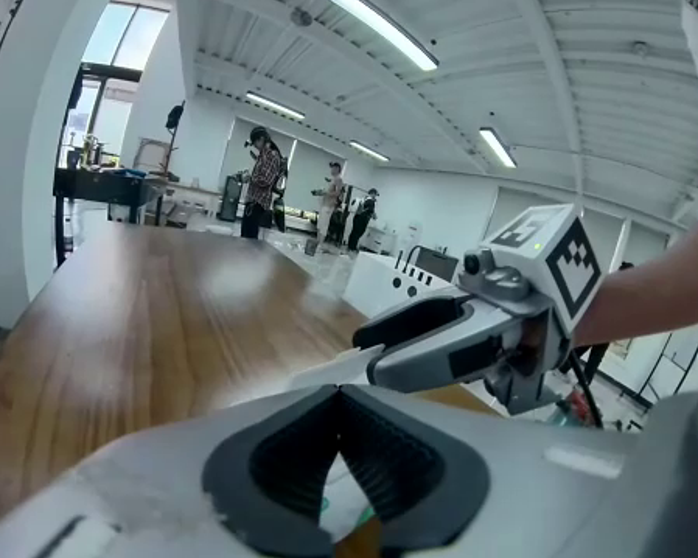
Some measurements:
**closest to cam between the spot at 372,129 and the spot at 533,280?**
The spot at 533,280 is closer.

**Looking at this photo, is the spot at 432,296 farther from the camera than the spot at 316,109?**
No.

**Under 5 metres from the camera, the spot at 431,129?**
Yes.

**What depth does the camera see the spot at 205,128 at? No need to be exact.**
Maybe 3.9 metres.

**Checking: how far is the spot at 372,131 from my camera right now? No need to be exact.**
4.2 metres from the camera.

